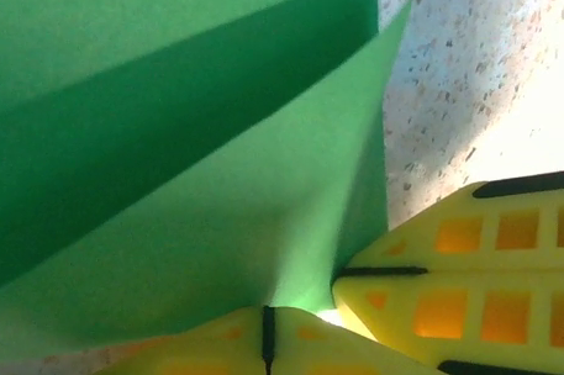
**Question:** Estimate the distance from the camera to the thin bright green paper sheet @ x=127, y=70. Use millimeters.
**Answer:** 56mm

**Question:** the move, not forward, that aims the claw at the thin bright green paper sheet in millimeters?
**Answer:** 17mm to the left, then 56mm up

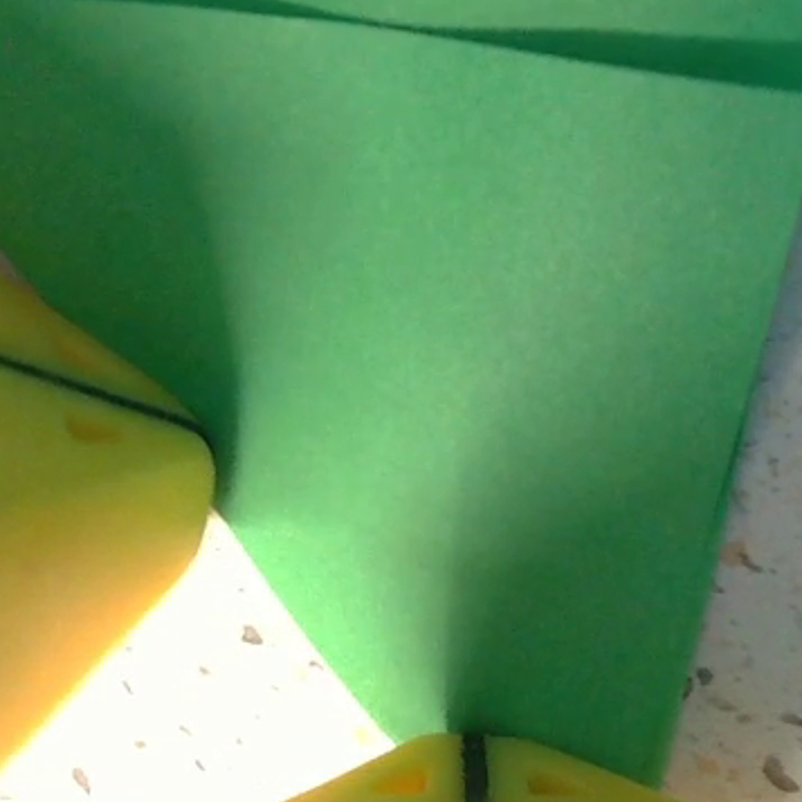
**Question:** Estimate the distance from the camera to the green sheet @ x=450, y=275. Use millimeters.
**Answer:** 69mm

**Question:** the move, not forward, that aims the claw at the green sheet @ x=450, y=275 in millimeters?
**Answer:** 3mm to the left, then 55mm up

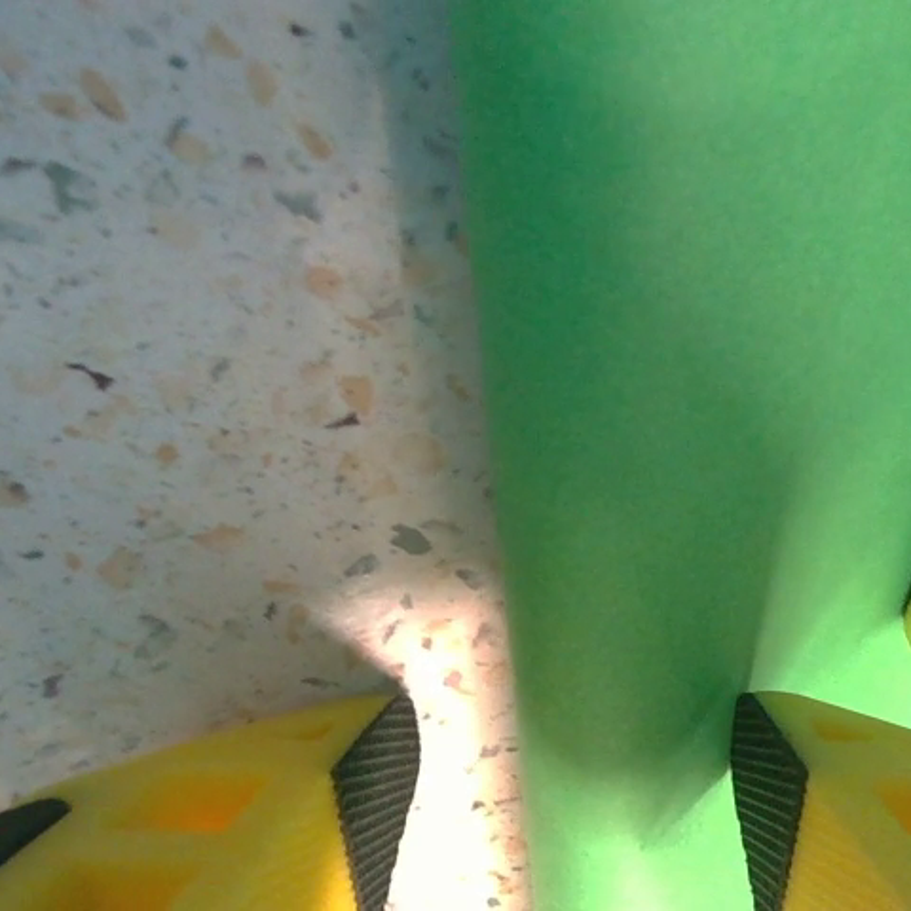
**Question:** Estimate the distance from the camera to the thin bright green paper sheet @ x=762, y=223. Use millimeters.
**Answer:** 79mm

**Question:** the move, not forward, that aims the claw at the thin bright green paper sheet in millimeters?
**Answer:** 20mm to the right, then 59mm up

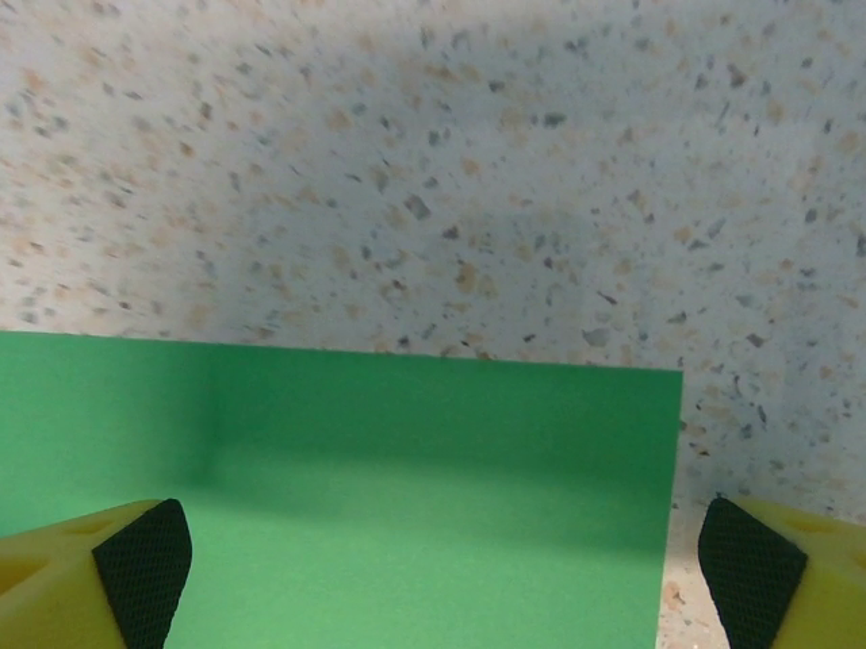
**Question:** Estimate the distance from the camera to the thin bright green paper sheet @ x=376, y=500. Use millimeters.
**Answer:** 106mm

